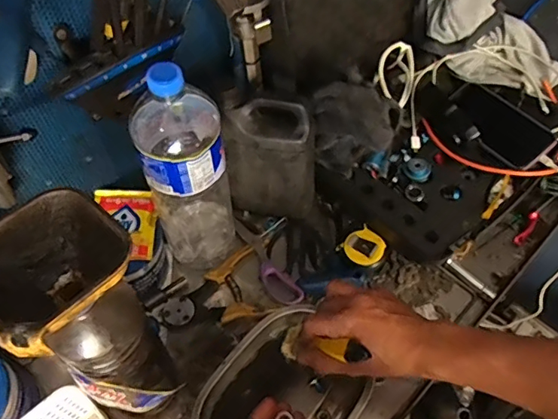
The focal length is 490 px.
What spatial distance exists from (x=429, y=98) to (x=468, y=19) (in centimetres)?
14.1

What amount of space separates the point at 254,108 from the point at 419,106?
0.28 meters

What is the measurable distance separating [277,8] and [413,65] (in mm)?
290

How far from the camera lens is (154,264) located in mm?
602

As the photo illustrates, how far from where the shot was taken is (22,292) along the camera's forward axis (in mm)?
338

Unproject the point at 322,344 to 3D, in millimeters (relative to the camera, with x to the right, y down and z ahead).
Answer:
(46, 141, 508)

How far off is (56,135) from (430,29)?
1.809 feet

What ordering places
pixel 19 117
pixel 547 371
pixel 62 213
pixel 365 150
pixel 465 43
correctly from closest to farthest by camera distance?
1. pixel 62 213
2. pixel 547 371
3. pixel 19 117
4. pixel 365 150
5. pixel 465 43

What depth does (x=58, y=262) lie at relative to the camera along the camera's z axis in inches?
14.09

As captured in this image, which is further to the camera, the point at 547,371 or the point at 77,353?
the point at 547,371

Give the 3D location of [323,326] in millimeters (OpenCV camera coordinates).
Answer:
(46, 120, 500)

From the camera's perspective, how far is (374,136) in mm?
623

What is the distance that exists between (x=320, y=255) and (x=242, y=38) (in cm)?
29.7

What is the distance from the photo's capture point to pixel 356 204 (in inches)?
26.26

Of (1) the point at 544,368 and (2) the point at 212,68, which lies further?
(2) the point at 212,68

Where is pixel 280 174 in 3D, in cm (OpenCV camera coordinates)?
(0.2, -4.4, 62.1)

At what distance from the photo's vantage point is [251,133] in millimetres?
589

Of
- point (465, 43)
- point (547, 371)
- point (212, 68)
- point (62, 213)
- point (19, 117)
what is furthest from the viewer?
point (465, 43)

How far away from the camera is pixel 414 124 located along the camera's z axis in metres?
0.72

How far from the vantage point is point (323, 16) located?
625 mm

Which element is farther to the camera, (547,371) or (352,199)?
(352,199)

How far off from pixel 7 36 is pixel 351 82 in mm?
383

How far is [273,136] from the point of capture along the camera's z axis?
0.58 m
